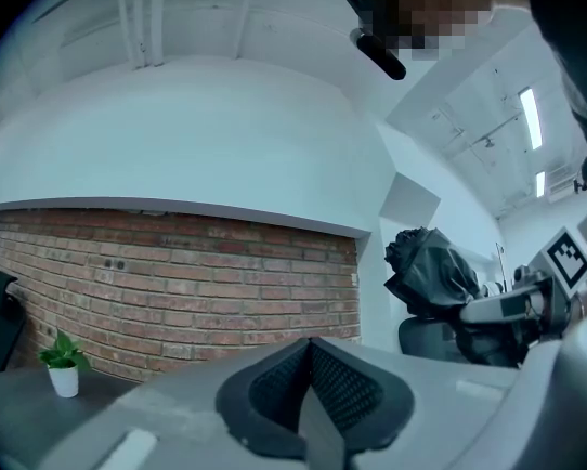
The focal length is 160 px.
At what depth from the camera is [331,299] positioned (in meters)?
0.673

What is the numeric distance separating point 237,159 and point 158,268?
0.516m

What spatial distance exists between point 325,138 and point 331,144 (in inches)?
2.21

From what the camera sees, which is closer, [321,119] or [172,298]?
[172,298]

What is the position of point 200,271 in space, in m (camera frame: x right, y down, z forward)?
(-0.346, 0.129, 0.556)

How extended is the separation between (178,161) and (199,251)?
0.360m

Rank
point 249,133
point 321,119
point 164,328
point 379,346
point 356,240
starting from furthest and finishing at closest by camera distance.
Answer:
point 321,119
point 356,240
point 249,133
point 379,346
point 164,328

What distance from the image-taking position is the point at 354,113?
1136 millimetres

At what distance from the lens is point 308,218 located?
2.053 ft

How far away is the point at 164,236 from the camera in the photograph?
1.815 ft

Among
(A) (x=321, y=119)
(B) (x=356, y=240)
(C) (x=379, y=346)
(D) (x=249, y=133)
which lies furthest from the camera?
(A) (x=321, y=119)

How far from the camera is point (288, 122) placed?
82.2cm

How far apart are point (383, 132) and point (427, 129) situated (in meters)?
1.727

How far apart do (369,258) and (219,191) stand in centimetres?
68.6

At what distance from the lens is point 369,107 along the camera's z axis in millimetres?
951

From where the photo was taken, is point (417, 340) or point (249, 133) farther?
point (249, 133)

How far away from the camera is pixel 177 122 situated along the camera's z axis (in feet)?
2.007

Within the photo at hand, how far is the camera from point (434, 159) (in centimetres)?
161.0

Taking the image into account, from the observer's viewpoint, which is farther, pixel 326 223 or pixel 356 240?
pixel 356 240

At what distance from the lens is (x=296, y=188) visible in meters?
0.660

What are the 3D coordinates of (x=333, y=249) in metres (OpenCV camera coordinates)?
(0.191, 0.069, 0.769)

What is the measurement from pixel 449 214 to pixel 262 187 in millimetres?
1674

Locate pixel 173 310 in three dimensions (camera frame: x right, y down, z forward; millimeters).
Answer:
(-429, 255, 473)
